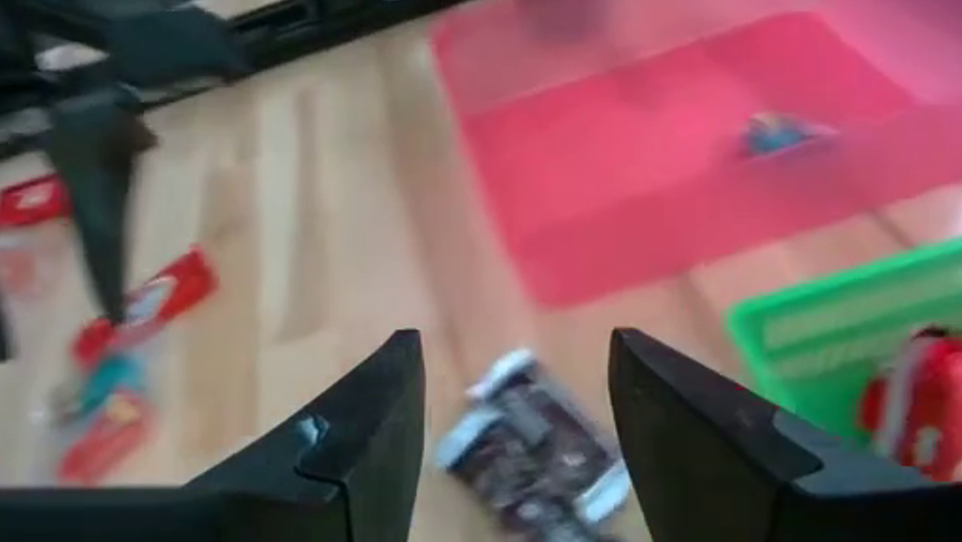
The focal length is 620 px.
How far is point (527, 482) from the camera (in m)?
0.238
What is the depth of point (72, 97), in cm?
22.1
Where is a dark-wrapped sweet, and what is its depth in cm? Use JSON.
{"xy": [523, 453], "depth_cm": 24.5}
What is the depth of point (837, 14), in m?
0.376
